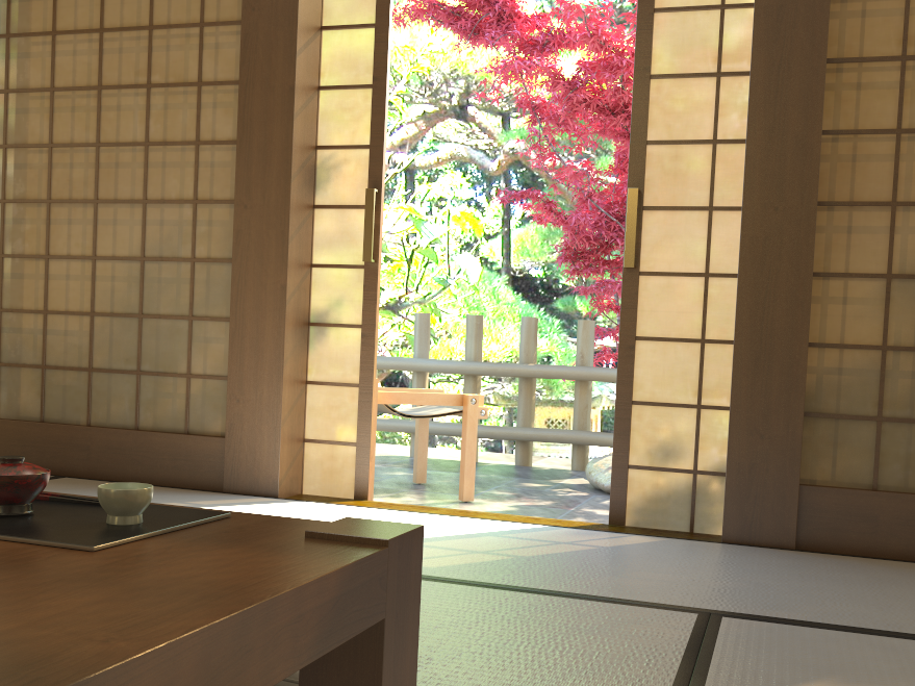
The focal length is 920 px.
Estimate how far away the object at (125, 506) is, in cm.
131.6
